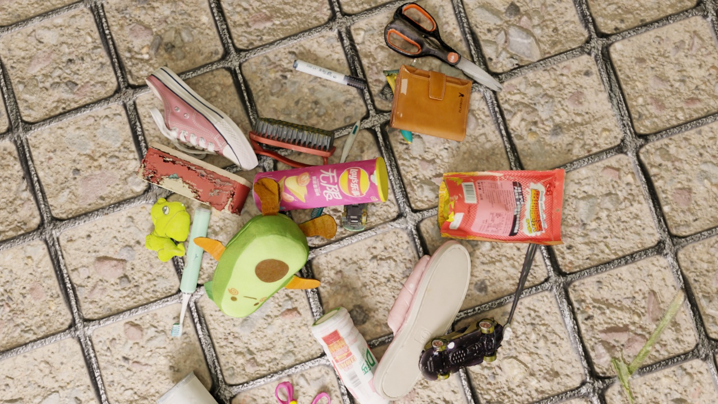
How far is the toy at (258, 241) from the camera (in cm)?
82.6
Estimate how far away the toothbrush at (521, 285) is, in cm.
86.6
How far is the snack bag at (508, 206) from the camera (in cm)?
85.0
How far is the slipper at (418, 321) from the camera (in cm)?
83.1
